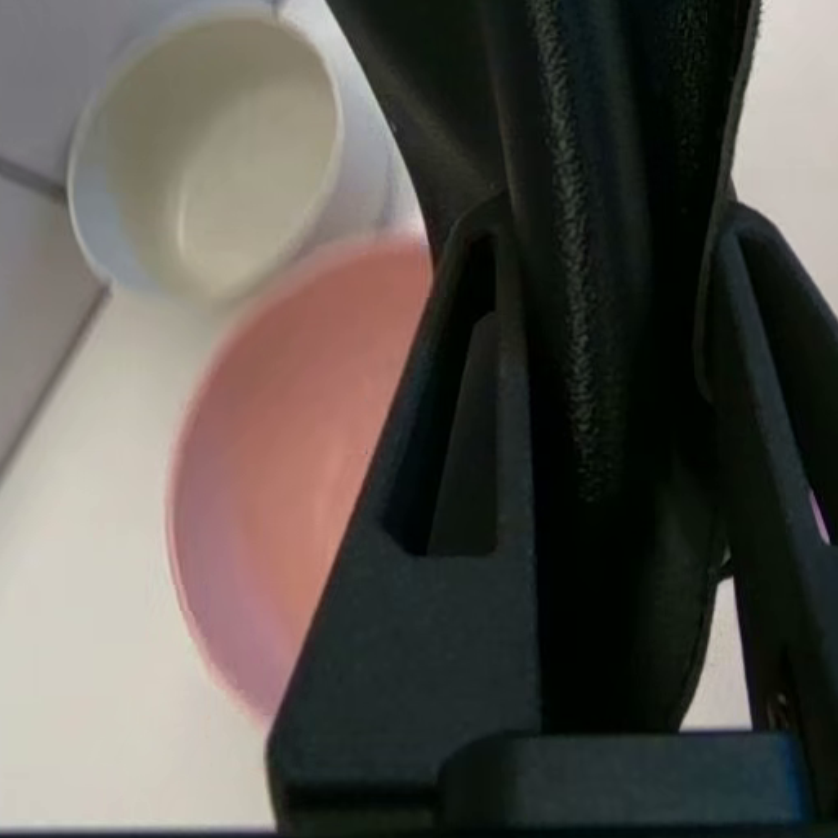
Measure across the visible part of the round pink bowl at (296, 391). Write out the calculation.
Real size ~ 12.7 cm
Opposite edges: (204, 652), (346, 244)
Size in pixels = sqrt((346 - 204)**2 + (652 - 244)**2) = 432 px
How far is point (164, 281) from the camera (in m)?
0.43
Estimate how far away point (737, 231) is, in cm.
11.0
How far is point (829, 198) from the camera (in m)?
0.36
